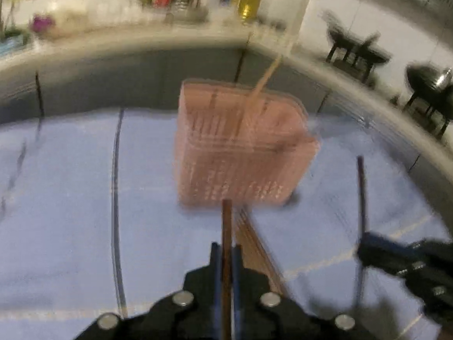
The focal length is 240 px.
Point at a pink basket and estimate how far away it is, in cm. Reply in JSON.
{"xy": [243, 151], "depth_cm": 23.8}
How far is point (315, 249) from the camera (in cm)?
30.4
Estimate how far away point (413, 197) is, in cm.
48.0
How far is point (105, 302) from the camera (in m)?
0.19
